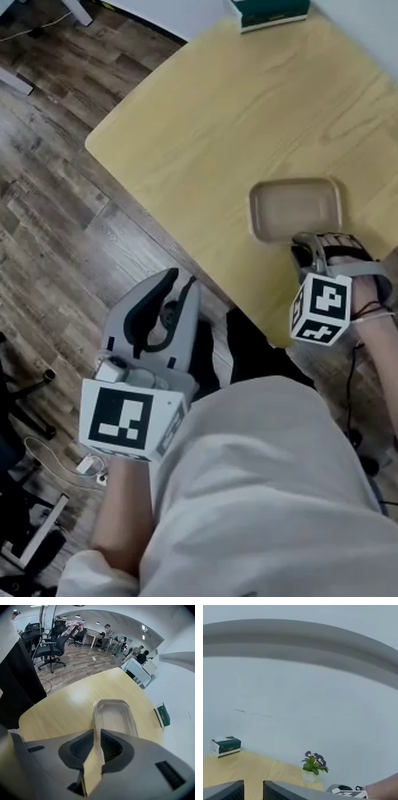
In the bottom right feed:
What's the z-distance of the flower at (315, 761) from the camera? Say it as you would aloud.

fifty-one centimetres

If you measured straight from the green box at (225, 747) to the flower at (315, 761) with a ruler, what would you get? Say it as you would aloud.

forty-five centimetres

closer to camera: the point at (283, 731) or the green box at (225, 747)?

the green box at (225, 747)

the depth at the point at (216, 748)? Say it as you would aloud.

forty-five centimetres

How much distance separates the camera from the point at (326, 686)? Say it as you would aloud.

seventy-one centimetres

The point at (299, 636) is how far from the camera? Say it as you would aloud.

sixty-nine centimetres

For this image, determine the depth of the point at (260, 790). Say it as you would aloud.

thirty-six centimetres

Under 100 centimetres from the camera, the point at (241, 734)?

yes

